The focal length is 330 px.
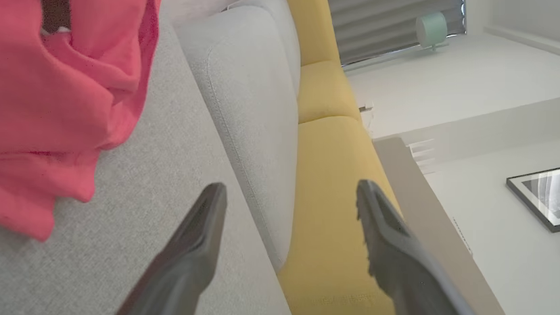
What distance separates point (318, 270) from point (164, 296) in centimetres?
81.9

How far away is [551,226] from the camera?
4.661 feet

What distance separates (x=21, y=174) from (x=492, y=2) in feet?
14.21

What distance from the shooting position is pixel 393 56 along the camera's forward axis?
11.612 feet

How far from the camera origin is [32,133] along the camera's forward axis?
0.14 metres

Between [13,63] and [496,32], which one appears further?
[496,32]

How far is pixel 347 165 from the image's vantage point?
1.25 m

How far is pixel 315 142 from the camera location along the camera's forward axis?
1506 mm

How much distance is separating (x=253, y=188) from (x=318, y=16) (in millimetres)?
2445

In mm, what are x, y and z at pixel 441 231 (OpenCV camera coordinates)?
(631, 289, 1258)

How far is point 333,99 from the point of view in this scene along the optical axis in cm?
189.3

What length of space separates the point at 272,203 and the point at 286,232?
0.401ft

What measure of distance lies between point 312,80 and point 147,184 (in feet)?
7.22

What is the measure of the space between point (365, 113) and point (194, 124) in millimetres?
2195

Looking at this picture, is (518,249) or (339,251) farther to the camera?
(518,249)

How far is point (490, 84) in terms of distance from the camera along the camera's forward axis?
7.554 ft

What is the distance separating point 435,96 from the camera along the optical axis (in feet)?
7.77

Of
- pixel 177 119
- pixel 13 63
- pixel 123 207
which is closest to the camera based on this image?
pixel 13 63

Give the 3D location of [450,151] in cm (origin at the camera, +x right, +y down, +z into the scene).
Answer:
(107.8, -4.1, 205.6)

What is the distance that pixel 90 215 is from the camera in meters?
0.20

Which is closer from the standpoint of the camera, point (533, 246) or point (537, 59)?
point (533, 246)

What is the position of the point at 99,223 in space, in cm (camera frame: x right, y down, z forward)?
(-10.9, 4.0, 19.9)

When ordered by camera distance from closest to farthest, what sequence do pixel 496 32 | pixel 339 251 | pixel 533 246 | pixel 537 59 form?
pixel 339 251 < pixel 533 246 < pixel 537 59 < pixel 496 32
